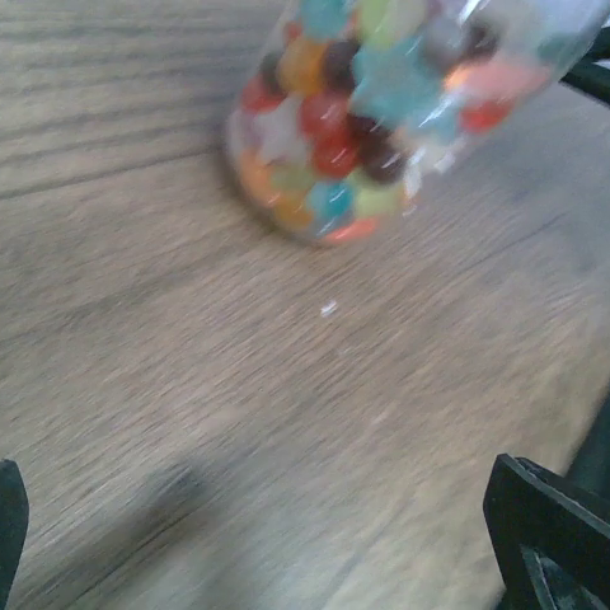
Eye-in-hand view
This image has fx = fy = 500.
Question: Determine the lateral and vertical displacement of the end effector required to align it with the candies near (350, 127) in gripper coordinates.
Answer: right: 26 millimeters; up: 59 millimeters

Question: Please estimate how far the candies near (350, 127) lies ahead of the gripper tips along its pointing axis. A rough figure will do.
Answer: around 75 millimeters

